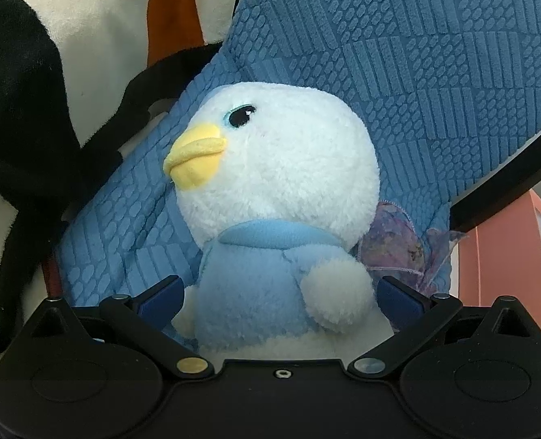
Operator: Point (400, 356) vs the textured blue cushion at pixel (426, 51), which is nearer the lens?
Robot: point (400, 356)
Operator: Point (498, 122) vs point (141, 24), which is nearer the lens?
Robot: point (141, 24)
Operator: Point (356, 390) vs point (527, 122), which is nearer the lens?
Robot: point (356, 390)
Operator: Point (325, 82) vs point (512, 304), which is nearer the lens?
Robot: point (512, 304)
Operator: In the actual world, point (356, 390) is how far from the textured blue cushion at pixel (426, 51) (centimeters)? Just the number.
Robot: 31
